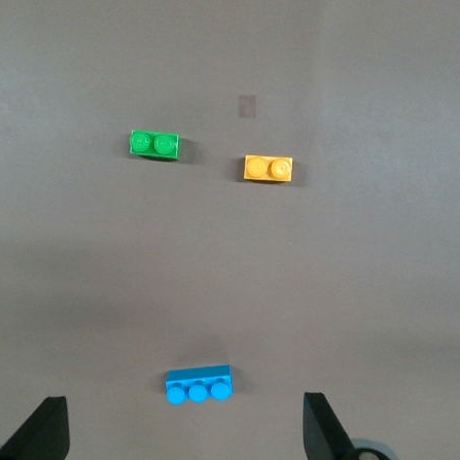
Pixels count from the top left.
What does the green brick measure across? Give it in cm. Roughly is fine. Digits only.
3
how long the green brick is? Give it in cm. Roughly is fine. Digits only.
6
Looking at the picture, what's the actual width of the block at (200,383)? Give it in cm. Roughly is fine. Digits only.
5
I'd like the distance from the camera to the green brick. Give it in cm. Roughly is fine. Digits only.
52
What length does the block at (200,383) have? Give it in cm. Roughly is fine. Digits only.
10
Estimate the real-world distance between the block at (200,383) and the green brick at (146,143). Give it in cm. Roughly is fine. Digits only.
34
